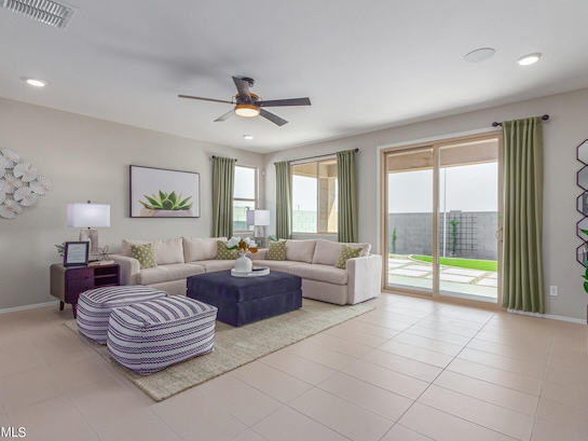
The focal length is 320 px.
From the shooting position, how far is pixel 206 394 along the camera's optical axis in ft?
7.21

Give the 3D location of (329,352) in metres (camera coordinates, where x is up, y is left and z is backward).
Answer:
(-1.21, -0.33, -2.93)

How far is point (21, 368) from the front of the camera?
257cm

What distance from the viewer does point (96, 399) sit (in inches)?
83.8

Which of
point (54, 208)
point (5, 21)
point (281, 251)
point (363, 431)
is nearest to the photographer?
point (363, 431)

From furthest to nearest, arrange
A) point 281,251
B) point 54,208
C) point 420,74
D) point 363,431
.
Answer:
point 281,251 > point 54,208 > point 420,74 > point 363,431

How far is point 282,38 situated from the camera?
2.69 meters

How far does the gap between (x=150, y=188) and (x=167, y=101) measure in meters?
1.81

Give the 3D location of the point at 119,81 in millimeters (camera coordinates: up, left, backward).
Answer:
(1528, 1919, -3531)

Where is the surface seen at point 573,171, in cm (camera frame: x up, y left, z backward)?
(58, -333, -379)

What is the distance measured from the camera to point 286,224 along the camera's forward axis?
6801 millimetres

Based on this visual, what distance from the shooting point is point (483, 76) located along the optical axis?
340cm

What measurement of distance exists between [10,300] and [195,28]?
416cm

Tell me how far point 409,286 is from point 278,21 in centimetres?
442

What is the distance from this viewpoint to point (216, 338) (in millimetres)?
3217

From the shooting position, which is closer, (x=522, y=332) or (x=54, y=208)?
(x=522, y=332)

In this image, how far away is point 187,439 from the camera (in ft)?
5.71

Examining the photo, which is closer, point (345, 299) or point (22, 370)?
point (22, 370)

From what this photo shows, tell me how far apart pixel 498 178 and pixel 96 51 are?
492 cm

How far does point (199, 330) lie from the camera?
2701 mm

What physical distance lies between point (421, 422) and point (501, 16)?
2.88 meters

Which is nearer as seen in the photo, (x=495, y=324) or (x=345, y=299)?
(x=495, y=324)

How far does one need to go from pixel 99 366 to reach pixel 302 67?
3.25 m
